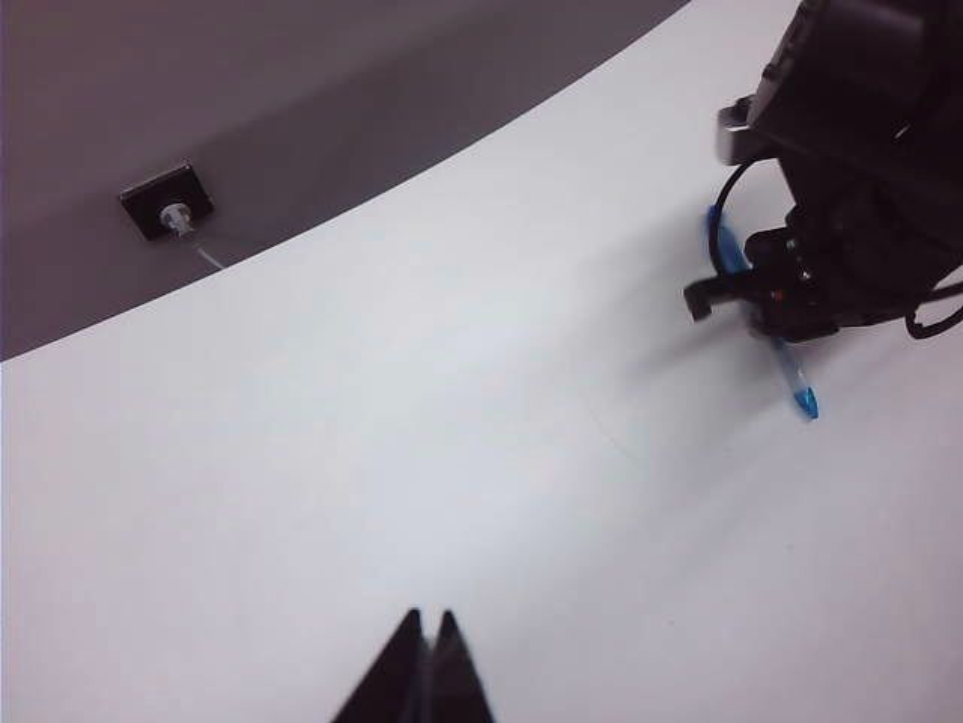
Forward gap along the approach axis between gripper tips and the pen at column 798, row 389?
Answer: 0.285 metres forward.
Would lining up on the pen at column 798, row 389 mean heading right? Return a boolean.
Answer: true
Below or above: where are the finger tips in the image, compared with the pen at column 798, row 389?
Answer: Below.
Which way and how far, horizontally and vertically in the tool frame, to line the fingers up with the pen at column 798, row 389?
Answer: 0.187 metres right and 0.131 metres down.
